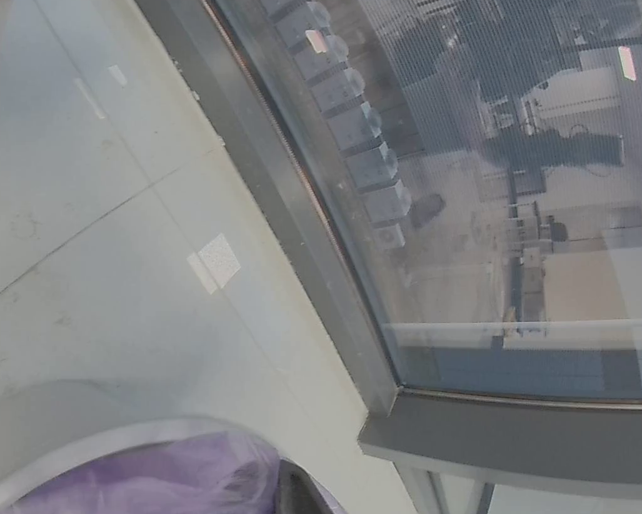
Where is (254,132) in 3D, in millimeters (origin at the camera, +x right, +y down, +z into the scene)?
(-98, -195, 490)

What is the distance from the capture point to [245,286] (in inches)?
19.35

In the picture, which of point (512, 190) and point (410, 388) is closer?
point (512, 190)

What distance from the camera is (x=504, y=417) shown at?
0.590 meters

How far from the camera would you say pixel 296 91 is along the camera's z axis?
508 mm

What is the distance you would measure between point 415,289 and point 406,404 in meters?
0.308

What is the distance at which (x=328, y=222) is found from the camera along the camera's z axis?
61.1 centimetres

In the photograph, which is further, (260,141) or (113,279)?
(260,141)

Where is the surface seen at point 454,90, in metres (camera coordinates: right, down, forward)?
(0.182, -0.223, 0.412)

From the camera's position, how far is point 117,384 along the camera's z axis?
0.296 meters

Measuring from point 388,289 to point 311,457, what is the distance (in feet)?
1.214

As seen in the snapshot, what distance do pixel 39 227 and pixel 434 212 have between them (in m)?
0.534

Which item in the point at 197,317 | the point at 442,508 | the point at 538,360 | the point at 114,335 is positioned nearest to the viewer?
the point at 114,335

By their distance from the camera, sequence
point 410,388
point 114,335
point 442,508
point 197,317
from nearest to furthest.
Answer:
point 114,335, point 197,317, point 410,388, point 442,508

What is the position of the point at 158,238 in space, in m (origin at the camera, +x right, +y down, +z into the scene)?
(-0.199, -0.027, 0.372)

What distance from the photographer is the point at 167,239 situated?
0.383 meters

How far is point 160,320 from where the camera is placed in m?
0.358

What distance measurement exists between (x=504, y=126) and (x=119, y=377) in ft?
1.875

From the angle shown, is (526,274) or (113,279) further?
(526,274)

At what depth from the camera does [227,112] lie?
464 millimetres

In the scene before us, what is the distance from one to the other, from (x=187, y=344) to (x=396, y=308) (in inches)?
16.79

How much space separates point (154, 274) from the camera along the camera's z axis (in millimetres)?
360

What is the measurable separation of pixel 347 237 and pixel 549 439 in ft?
1.800
